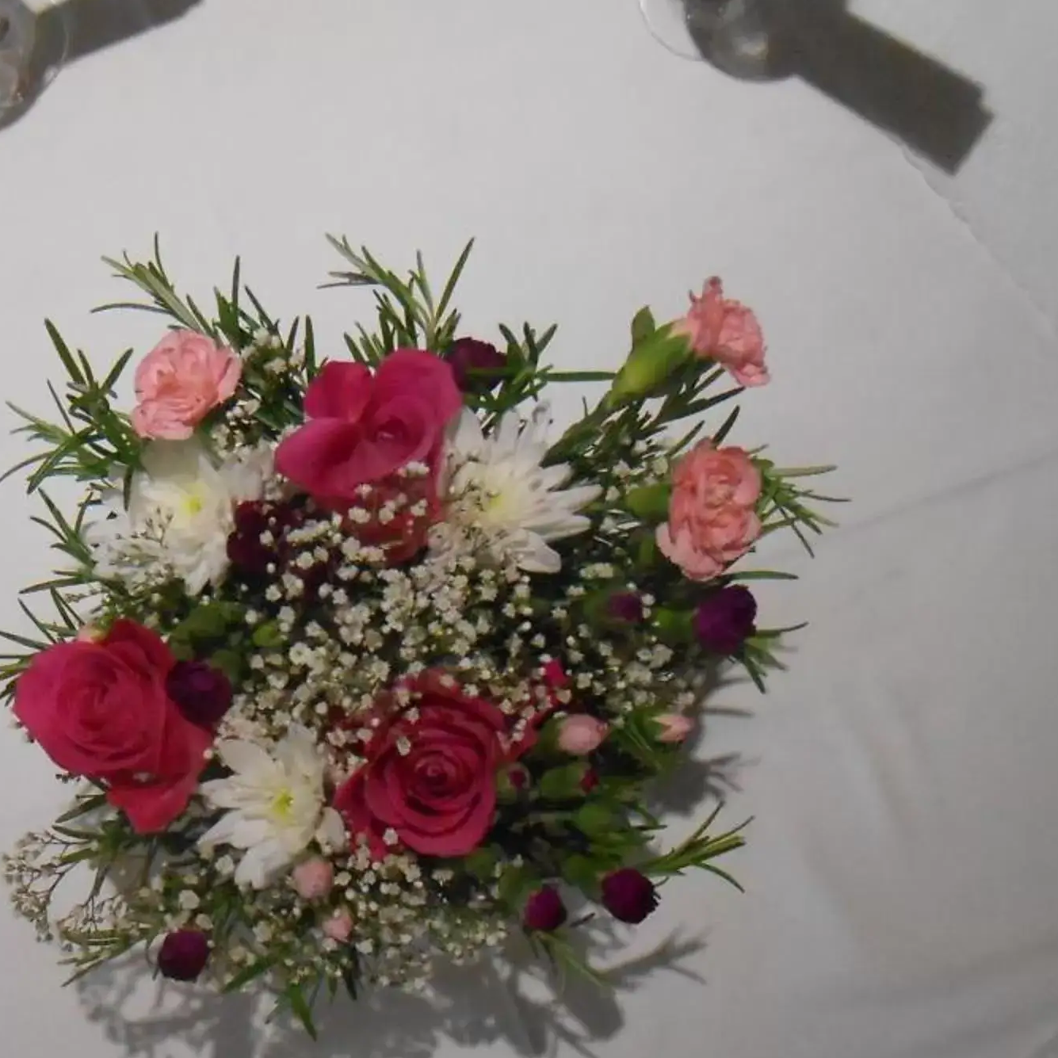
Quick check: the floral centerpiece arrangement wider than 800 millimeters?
No.
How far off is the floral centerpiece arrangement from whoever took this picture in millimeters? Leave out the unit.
632
